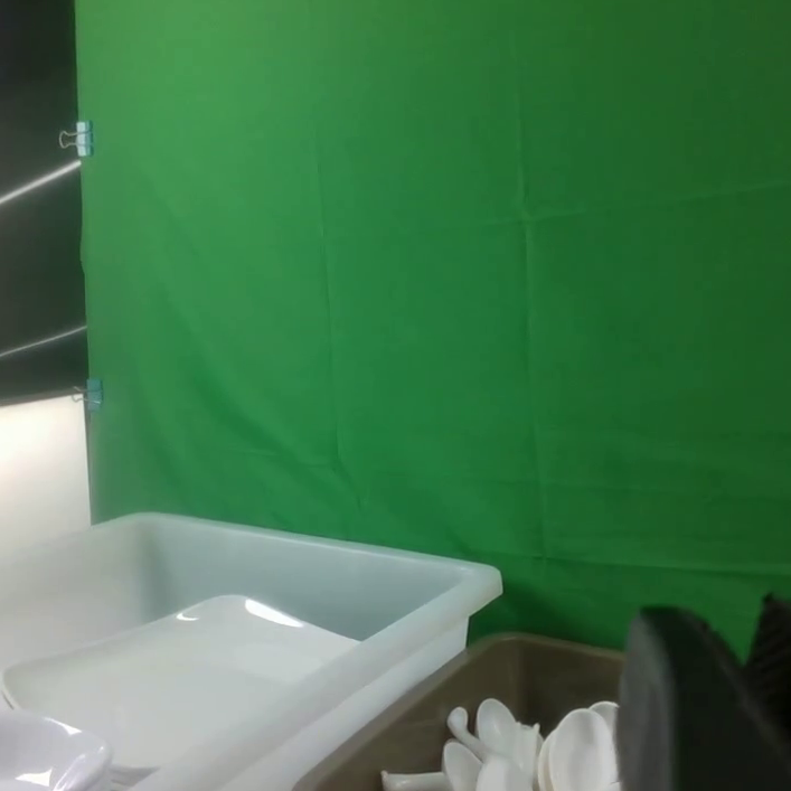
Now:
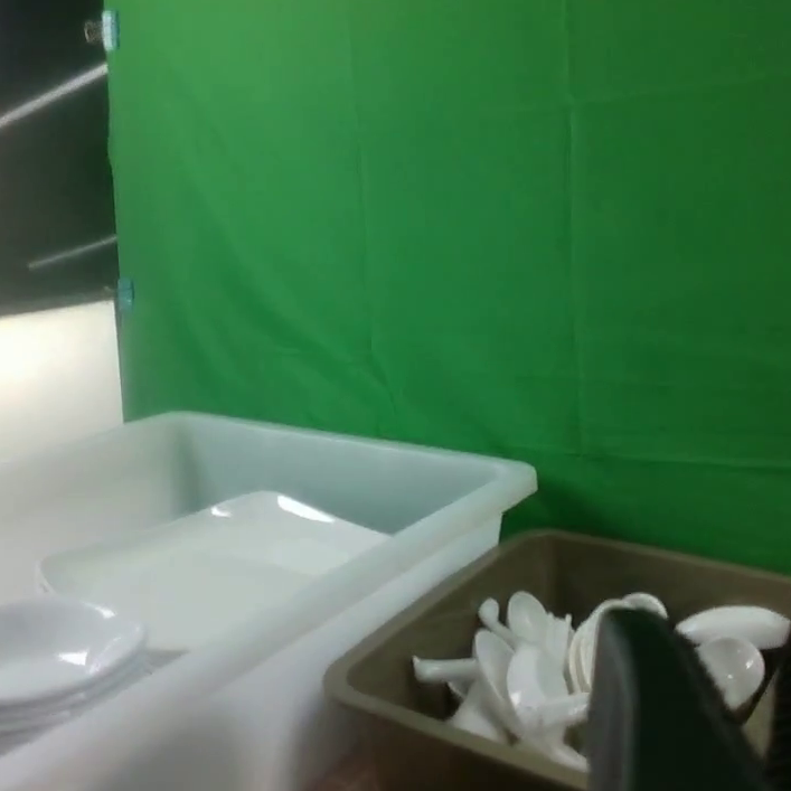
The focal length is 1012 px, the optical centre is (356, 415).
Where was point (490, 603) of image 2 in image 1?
[459, 712]
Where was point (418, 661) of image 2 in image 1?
[387, 775]
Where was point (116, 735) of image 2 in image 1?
out of view
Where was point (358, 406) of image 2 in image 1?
[326, 507]
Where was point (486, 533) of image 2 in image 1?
[453, 637]
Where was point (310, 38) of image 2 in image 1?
[278, 153]
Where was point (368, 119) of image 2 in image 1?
[335, 229]
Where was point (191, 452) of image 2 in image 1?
[158, 554]
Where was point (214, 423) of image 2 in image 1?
[182, 524]
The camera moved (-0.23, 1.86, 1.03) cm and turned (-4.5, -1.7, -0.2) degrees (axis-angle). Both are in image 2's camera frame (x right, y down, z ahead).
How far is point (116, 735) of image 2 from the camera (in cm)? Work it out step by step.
In image 1: out of view, so can't triangulate
Estimated depth ≈ 44.7 cm
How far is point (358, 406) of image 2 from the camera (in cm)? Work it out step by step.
In image 1: (326, 507)
Lens distortion: small
With the camera's turn undone = (326, 507) rotated by (4.5, 1.7, 0.2) degrees = (356, 427)
Parallax in y = 427 − 406 = 21 px
Pixels from centre = 427 − 415 = 12 px
Depth = (focal length × move down − pixels from centre × move ahead) / parallax = (1012 × 1.86 − 12 × 1.03) / 21 = (1882.32 − 12.36) / 21 = 1869.96 / 21 = 89.0 cm
